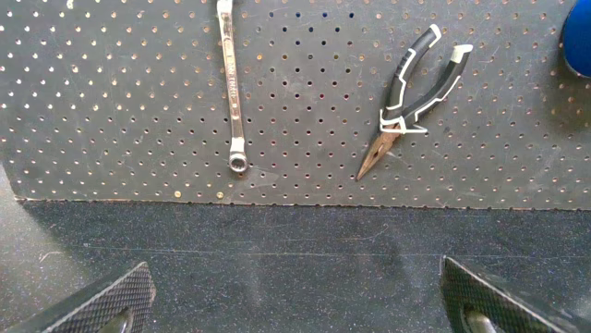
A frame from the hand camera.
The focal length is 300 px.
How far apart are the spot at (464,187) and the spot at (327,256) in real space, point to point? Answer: That's roughly 188 millimeters.
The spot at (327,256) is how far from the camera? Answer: Looks like 297 millimeters.
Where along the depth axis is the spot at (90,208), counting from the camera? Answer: Close to 360 millimeters.
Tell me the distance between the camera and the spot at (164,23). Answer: 296 millimeters, roughly.
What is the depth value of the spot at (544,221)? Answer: The camera is 340 millimeters from the spot at (544,221).
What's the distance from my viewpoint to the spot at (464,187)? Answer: It's roughly 349 millimeters from the lens.
